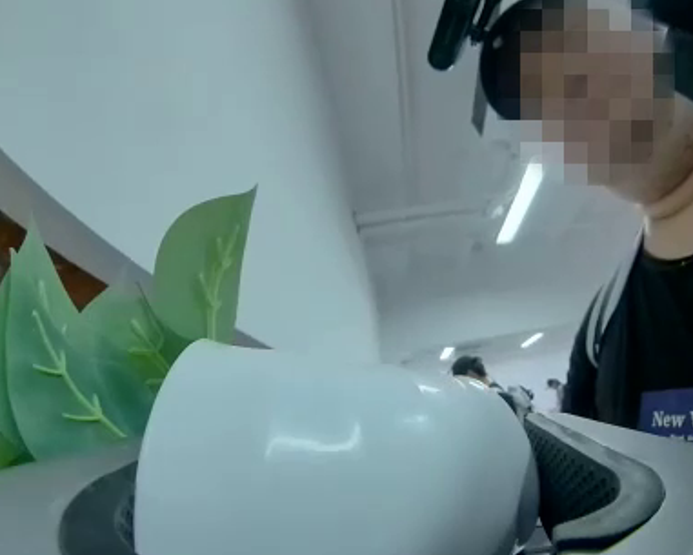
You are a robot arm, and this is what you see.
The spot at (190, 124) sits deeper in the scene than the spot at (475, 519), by 0.33 m.
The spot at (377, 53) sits 1.45 m from the camera.
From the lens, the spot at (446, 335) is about 3.40 m away.
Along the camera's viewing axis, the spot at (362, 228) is 2.50 m out.
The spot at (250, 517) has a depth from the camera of 0.04 m.
